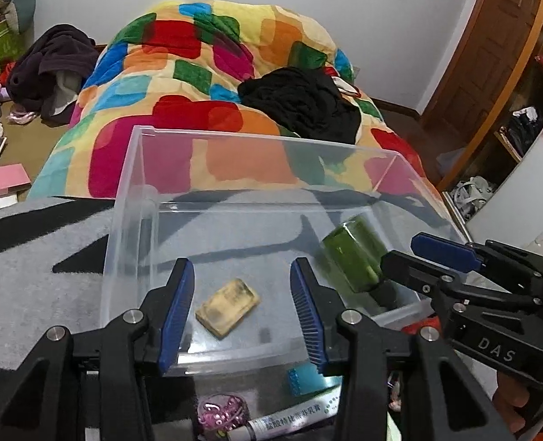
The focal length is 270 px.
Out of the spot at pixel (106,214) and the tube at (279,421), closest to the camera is the tube at (279,421).
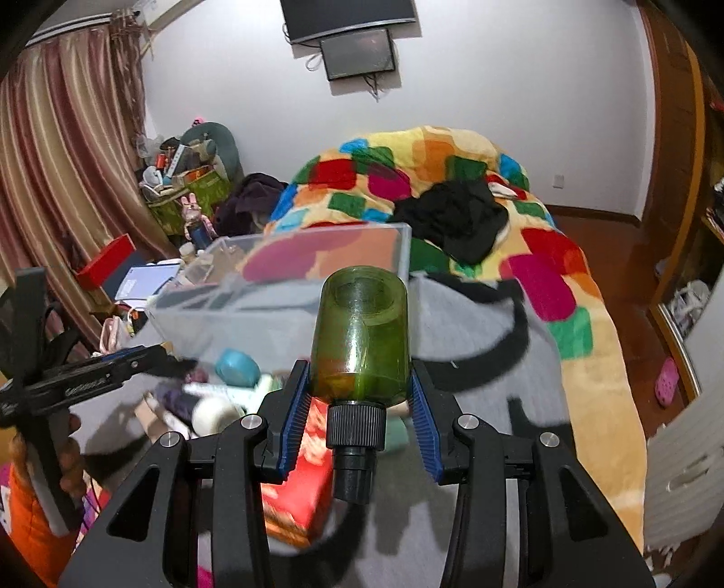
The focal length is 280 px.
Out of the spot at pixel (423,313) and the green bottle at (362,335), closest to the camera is the green bottle at (362,335).
